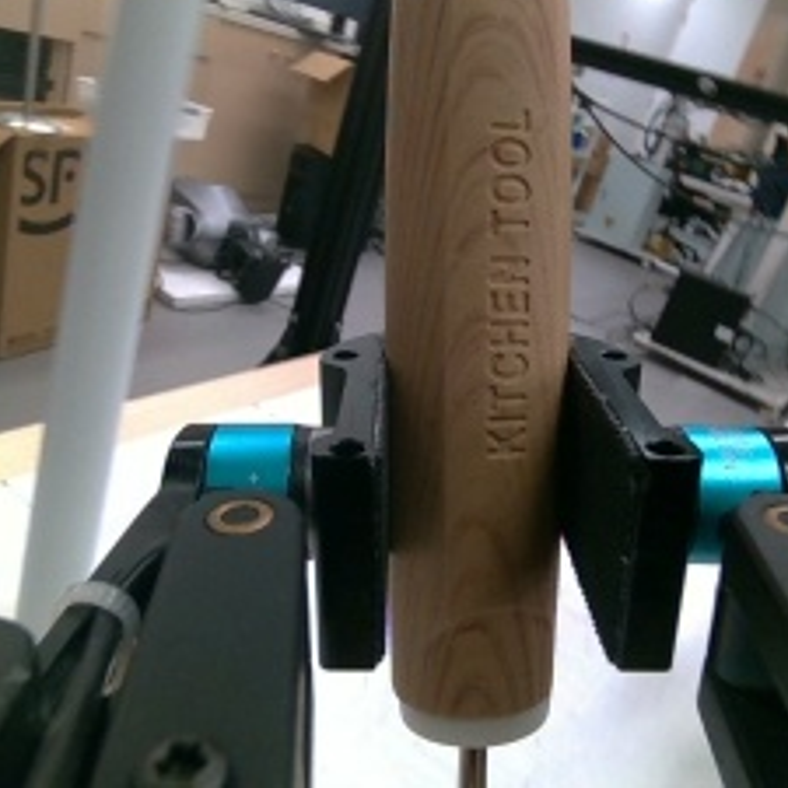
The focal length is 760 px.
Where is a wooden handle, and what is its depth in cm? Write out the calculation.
Location: (478, 57)
Opposite edges: (386, 346), (565, 346)
Apparent size = 565 − 386 = 179 px
Actual size ≈ 1.9 cm
Distance from the camera = focal length × actual size ÷ apparent size = 760 × 1.9 ÷ 179 = 8.1 cm
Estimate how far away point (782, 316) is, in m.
3.208
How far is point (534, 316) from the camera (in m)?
0.079
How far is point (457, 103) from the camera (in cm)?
7.7
